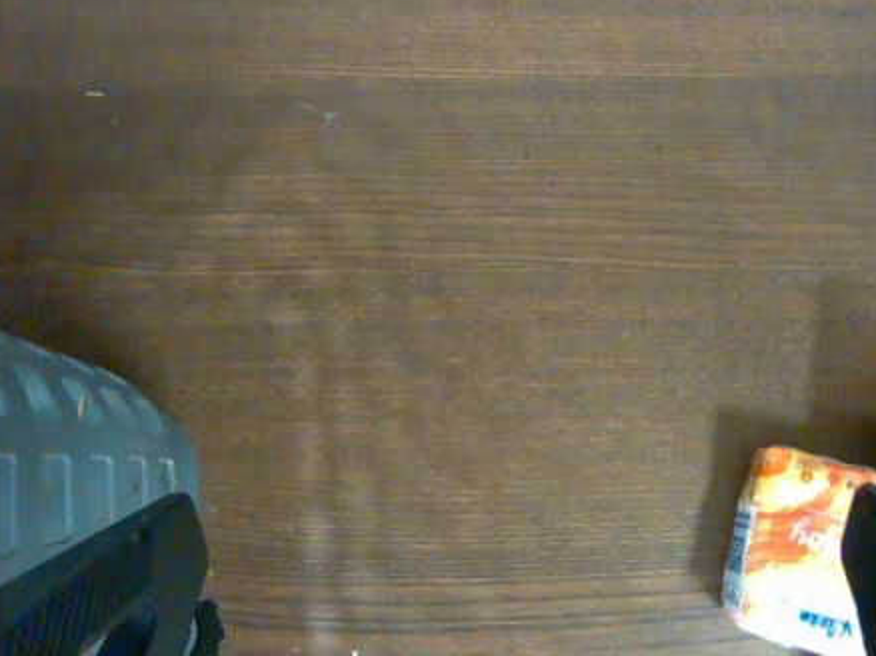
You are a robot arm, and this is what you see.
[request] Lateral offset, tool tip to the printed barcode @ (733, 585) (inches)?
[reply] Something like 3.4 in to the right.
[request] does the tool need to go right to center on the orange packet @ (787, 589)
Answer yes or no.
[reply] yes
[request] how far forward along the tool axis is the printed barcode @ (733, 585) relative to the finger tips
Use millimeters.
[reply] 123 mm from the fingertips.
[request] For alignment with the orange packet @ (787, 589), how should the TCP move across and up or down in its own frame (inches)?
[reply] Shift 4.2 in to the right and 5.9 in down.
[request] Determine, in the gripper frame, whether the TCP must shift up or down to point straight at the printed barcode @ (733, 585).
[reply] It's down in the gripper's frame.
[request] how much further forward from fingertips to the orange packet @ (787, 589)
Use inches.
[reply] Around 4.5 in forward.
